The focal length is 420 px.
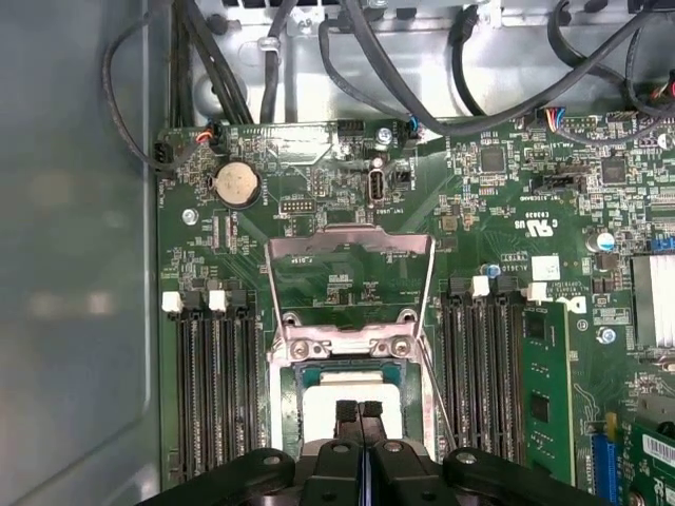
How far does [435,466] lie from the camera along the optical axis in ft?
0.34

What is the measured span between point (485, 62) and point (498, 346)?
0.14 metres

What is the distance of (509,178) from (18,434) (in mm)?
210

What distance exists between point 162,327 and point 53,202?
83 millimetres

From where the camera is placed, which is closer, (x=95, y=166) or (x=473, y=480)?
(x=473, y=480)

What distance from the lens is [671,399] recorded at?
0.16 m

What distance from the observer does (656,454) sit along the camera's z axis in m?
0.16

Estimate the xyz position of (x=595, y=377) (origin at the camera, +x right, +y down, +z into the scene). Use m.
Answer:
(0.122, 0.056, 0.194)

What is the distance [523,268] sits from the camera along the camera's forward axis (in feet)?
0.65

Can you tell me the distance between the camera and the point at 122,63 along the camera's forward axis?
177mm

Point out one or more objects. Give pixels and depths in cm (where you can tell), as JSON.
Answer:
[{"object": "cpu cover", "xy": [349, 247]}, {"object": "green card", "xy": [546, 390], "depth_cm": 17.2}]

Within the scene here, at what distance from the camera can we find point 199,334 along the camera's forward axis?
19.4 cm

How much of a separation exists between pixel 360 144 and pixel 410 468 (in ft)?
0.48

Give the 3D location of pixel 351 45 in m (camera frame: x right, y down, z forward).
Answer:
(0.009, -0.111, 0.219)

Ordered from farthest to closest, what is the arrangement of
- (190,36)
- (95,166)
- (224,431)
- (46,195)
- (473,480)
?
(190,36) → (224,431) → (95,166) → (46,195) → (473,480)

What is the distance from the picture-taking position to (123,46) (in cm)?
17.7

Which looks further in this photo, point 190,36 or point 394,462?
point 190,36

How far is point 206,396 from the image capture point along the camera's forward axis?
19.4 centimetres
